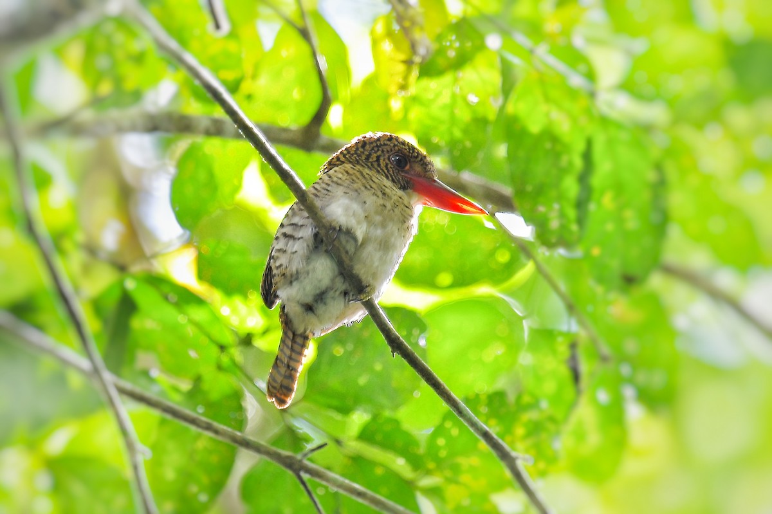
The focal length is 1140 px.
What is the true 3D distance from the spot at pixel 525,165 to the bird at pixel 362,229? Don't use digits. One hundred seventeen millimetres.
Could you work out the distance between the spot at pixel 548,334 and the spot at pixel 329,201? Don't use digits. One hundred seventy-two millimetres.
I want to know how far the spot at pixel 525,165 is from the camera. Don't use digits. Six hundred eighty-six millimetres.
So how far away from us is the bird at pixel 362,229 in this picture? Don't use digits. Six hundred thirty-five millimetres.
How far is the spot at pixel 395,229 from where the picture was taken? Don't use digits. Six hundred forty millimetres.
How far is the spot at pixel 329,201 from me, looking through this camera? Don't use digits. Six hundred thirty-seven millimetres.
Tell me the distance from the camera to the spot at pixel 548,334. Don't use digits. Seven hundred ten millimetres.
